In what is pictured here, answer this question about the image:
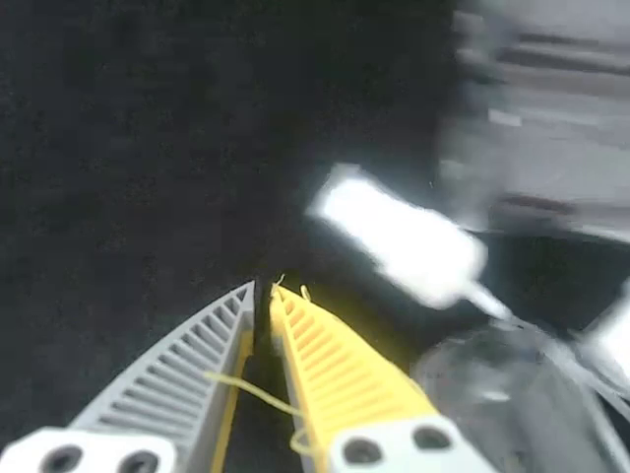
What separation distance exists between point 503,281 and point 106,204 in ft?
0.419

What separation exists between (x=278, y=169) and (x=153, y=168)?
0.041 meters

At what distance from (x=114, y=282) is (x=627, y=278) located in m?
0.159

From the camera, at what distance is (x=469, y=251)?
140 mm

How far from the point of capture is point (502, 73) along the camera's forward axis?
5.65 inches

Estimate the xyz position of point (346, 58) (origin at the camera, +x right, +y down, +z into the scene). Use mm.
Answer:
(14, -56, 148)

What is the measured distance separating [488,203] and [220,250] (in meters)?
0.086

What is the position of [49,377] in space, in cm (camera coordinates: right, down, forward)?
(-7.9, 4.6, 14.0)

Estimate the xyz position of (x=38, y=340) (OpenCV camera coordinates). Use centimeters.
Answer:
(-8.3, 3.4, 14.1)

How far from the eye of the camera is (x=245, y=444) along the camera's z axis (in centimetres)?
13.7

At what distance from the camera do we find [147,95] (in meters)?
0.148

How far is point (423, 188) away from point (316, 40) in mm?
60

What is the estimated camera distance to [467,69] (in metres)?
0.145

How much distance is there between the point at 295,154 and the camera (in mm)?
145

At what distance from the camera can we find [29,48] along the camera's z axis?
149mm

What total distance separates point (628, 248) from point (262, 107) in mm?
123

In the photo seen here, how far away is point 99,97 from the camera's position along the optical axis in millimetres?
148

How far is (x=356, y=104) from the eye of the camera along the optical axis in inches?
5.75
